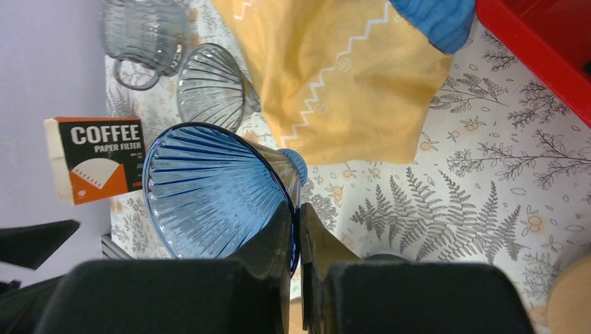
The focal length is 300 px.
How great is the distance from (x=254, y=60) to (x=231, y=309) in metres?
0.292

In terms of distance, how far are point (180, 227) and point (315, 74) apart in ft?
0.541

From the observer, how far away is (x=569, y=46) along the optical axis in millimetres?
215

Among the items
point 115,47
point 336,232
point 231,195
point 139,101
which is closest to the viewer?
point 231,195

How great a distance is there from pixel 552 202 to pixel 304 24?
0.253 meters

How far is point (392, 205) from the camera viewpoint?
0.313 m

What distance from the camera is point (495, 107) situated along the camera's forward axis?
24.9cm

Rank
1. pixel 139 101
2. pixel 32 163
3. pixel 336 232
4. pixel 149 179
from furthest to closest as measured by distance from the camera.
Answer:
pixel 32 163, pixel 139 101, pixel 336 232, pixel 149 179

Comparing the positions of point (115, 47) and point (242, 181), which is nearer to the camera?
point (242, 181)

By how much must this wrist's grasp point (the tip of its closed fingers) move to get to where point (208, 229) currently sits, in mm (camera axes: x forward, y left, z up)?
(28, 52, -17)

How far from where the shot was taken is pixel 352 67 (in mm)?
229

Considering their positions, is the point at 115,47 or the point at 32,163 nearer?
the point at 115,47

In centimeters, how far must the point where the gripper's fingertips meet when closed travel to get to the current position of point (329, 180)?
20.5

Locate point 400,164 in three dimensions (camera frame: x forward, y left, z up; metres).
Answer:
(0.301, -0.102, 0.006)

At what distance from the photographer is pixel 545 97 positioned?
22.9cm

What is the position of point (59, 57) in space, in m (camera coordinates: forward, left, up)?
(0.584, 0.468, 0.222)

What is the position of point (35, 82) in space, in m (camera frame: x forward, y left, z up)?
(0.566, 0.498, 0.168)

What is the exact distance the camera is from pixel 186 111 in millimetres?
356

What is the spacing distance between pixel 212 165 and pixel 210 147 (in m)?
0.014

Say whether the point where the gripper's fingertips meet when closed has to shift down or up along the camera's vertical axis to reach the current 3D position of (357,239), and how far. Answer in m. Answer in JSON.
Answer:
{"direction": "down", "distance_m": 0.060}

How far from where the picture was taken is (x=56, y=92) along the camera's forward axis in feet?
1.954

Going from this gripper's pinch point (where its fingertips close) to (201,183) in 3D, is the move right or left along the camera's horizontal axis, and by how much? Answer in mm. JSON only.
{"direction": "left", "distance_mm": 56}

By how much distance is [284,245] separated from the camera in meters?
0.089

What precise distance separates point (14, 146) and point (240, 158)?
63.8 cm

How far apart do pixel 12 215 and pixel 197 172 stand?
67.1cm

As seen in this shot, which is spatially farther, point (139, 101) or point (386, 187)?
point (139, 101)

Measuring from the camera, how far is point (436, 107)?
0.898 ft
